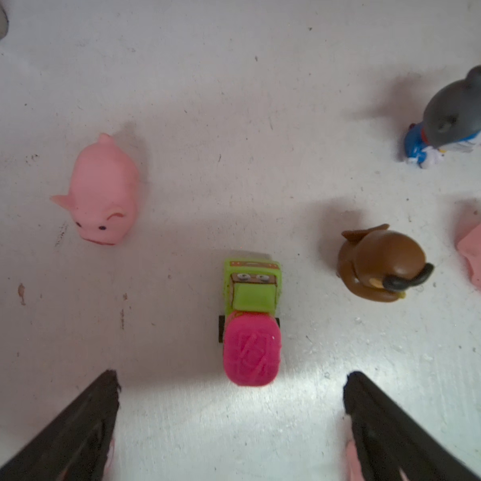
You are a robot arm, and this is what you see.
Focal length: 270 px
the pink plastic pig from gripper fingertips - 0.095 m.
